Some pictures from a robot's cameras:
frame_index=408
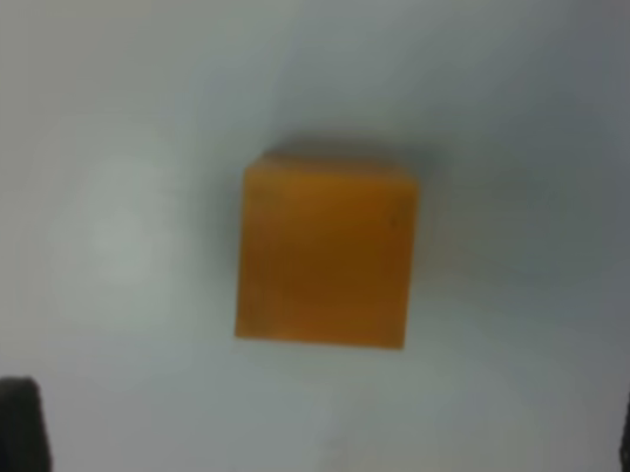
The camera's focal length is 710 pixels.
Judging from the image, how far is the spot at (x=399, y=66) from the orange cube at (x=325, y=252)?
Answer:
~7.2 cm
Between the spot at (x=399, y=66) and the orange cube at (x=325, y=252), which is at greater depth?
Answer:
The spot at (x=399, y=66)
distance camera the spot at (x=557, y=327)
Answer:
~21.9 cm
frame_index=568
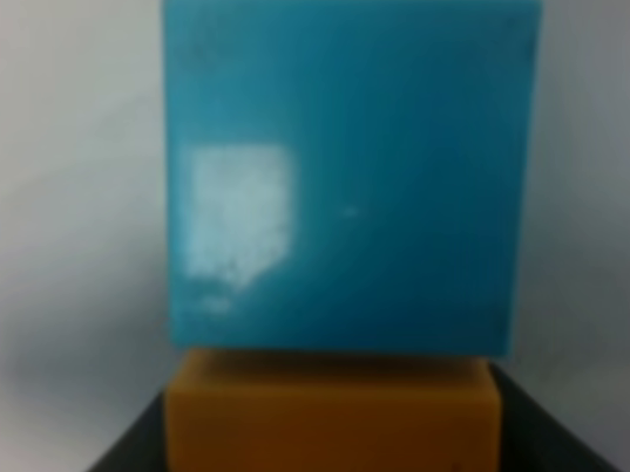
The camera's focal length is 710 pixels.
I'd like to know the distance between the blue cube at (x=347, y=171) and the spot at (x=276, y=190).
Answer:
~0.9 cm
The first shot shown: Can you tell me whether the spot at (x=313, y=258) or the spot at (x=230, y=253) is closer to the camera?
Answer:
The spot at (x=313, y=258)
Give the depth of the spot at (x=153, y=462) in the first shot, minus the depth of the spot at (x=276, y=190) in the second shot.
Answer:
13.9 cm
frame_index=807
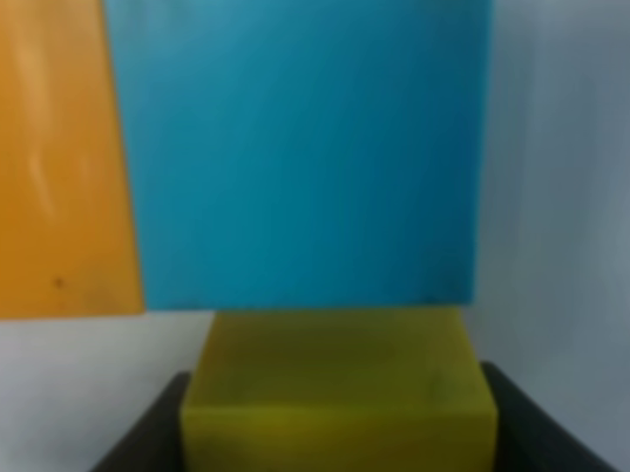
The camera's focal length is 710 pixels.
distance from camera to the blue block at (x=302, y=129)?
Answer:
~8.0 cm
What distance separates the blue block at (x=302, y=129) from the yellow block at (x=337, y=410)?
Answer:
~4.0 cm
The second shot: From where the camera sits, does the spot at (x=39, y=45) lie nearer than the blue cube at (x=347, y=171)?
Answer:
No
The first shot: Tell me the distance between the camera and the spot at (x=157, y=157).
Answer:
~21.4 cm
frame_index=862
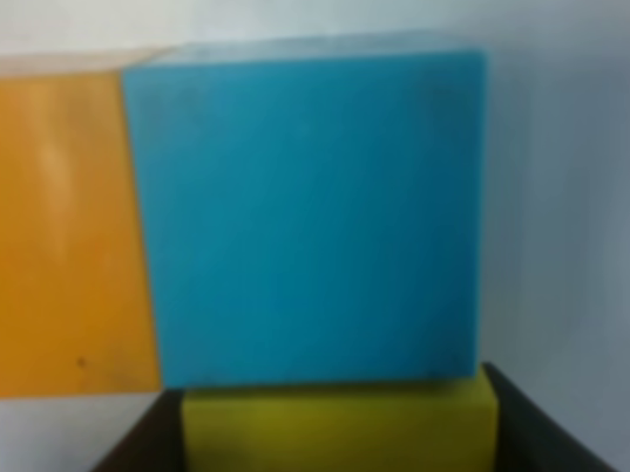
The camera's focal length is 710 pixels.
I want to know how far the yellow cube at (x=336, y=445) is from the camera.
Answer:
~10.2 cm
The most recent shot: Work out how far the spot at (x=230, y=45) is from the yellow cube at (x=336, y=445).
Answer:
~6.7 cm
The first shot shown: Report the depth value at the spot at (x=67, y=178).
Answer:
~21.5 cm
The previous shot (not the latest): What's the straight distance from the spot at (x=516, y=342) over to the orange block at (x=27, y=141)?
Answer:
~10.5 cm
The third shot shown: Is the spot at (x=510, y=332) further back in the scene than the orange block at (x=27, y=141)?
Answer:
Yes
